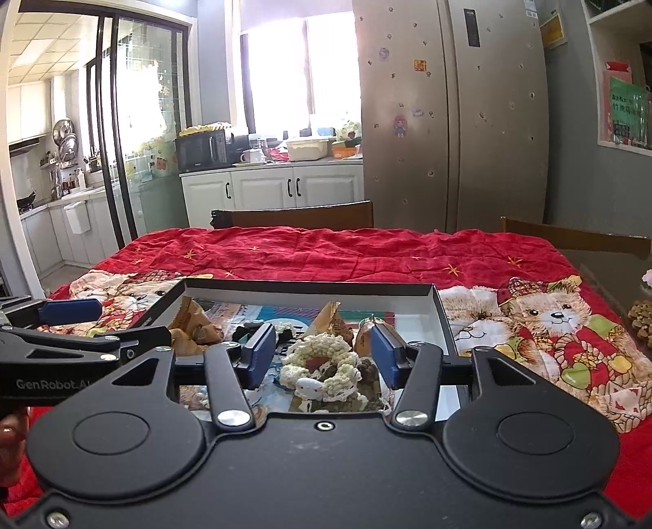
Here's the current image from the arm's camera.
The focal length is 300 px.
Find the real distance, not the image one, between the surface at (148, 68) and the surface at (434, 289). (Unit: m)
about 2.437 m
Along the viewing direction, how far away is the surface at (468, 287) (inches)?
about 14.7 in
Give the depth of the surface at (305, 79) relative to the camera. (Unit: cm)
about 200.2 cm
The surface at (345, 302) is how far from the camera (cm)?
about 34.7 cm
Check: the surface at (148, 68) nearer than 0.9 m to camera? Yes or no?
no
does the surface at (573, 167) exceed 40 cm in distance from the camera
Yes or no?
yes
